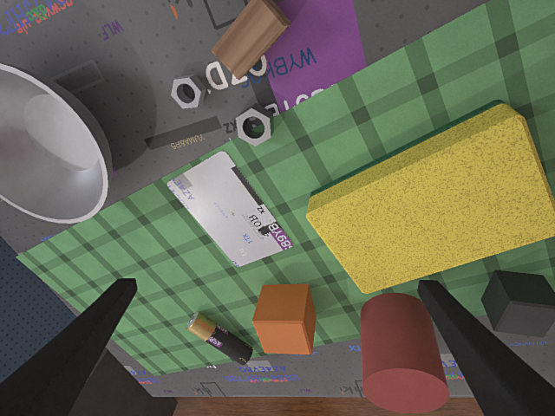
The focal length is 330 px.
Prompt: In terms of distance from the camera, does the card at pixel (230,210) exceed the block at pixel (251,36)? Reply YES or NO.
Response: YES

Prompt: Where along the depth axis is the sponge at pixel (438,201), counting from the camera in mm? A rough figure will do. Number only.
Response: 171

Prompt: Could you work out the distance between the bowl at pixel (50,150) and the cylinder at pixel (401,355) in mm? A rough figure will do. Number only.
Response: 271

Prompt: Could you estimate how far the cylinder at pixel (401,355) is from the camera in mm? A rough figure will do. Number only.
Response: 207

